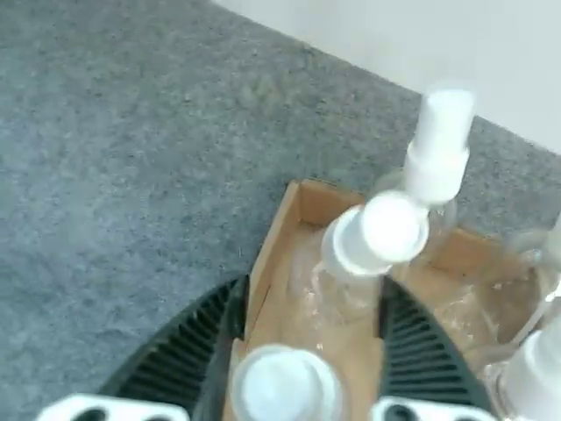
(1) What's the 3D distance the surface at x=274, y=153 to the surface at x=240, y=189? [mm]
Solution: It's about 41 mm.
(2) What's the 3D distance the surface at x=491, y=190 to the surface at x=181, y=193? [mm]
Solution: It's about 224 mm.
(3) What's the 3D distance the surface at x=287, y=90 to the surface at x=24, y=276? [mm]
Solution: It's about 230 mm.
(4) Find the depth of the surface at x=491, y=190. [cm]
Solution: Roughly 29.2 cm from the viewpoint.
